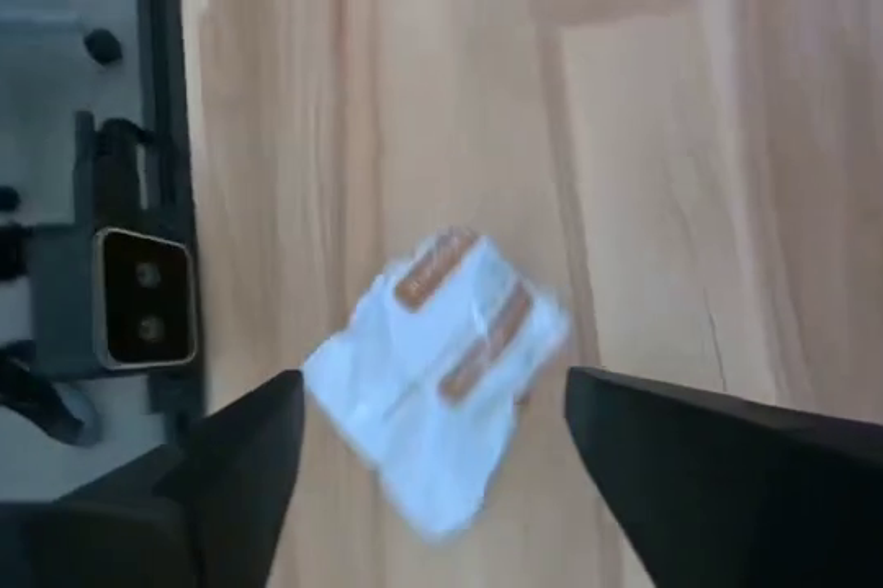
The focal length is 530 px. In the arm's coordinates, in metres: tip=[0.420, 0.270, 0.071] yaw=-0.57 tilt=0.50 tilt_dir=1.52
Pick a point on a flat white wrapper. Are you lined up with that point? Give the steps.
Flat white wrapper: pixel (442, 368)
Going straight down, the gripper lands at: (464, 370)
Error right in the picture: about -0.006 m
Error up in the picture: about 0.001 m
Picture right, in the arm's axes = (cos(yaw), sin(yaw)) = (cos(-0.57), sin(-0.57)) = (0.842, -0.540)
Picture up, in the arm's axes = (-sin(yaw), cos(yaw)) = (0.540, 0.842)
Move = error right * picture right + error up * picture up = -0.006 * (0.842, -0.540) + 0.001 * (0.540, 0.842) = (-0.005, 0.004) m
New position = tip + move = (0.420, 0.270) + (-0.005, 0.004) = (0.415, 0.274) m
Distance to move = sqrt((-0.005)^2 + 0.004^2) = 0.006 m
Lined up (within 0.02 m)? 0.006 < 0.02, so yes
